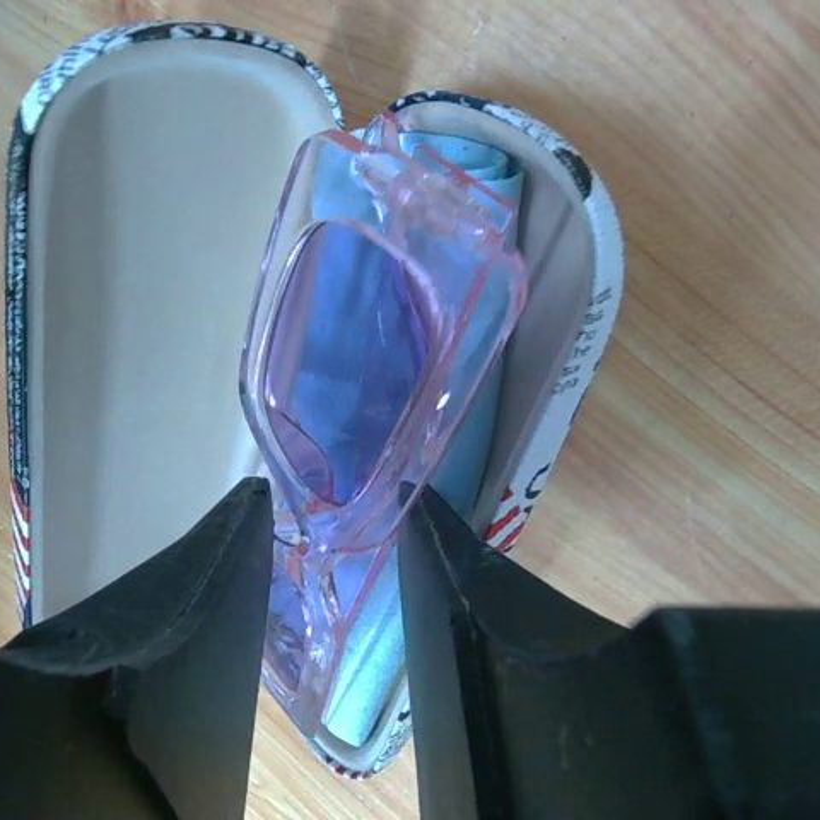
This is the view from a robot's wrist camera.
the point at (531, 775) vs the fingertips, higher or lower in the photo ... lower
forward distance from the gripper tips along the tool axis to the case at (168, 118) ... 4 centimetres
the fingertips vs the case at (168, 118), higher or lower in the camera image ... lower
